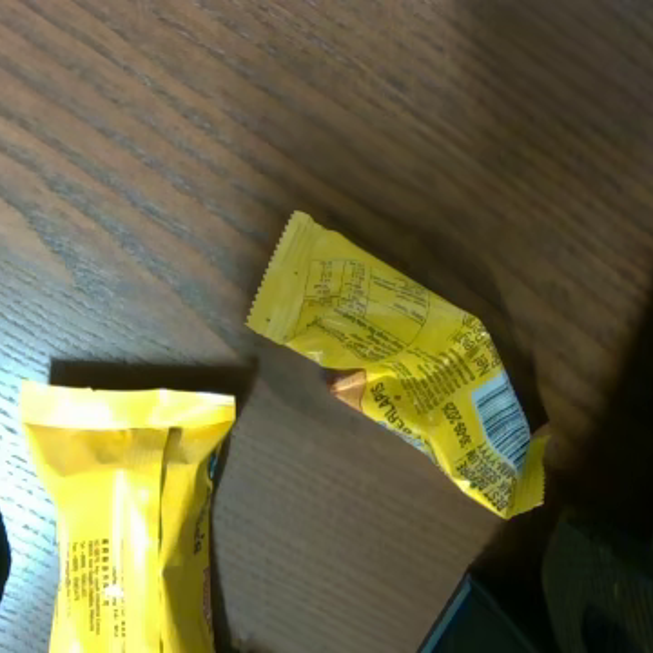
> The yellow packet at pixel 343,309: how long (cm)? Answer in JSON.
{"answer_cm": 10.1}
